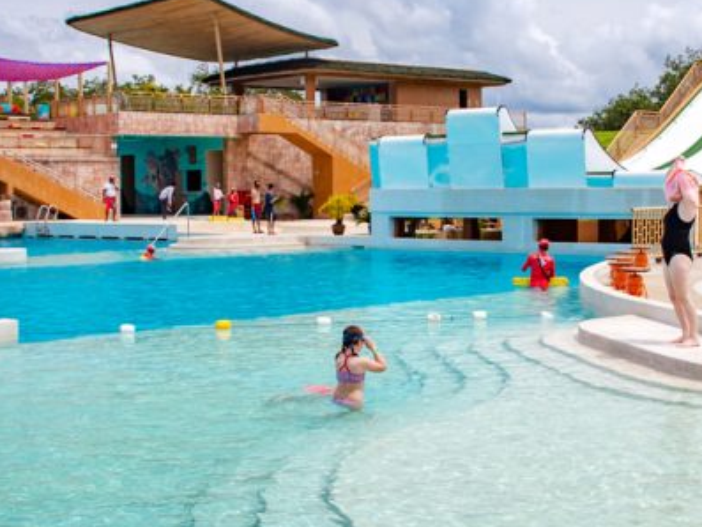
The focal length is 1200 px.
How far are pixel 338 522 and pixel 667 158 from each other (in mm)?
18848

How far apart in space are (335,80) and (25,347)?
92.3 feet

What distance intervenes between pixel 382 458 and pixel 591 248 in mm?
14330

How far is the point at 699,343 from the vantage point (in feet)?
32.1

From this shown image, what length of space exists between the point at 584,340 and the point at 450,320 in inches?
116

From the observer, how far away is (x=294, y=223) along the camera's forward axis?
104 ft

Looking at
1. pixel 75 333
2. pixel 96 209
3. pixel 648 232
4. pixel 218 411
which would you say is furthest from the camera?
pixel 96 209

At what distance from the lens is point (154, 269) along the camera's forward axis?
22.0m

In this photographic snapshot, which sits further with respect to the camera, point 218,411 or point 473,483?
point 218,411

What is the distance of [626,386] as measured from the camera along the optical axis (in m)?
9.06

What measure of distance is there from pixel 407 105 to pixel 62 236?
13.3 m

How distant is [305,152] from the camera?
1452 inches

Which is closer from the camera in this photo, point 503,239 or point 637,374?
point 637,374

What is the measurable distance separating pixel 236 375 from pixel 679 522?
544 cm

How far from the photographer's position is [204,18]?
35255mm

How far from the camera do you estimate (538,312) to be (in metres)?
14.3

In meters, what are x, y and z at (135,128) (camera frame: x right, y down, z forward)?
(-6.00, -3.79, 34.05)

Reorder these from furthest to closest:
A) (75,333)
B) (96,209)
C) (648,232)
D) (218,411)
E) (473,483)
1. (96,209)
2. (648,232)
3. (75,333)
4. (218,411)
5. (473,483)

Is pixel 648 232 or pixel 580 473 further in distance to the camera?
pixel 648 232

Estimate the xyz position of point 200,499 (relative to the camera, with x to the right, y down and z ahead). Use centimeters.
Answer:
(-81, 128, 657)

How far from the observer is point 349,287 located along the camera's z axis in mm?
18171

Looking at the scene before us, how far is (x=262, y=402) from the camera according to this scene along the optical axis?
9.19m

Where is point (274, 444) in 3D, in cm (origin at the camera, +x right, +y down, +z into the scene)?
(-49, 118, 785)
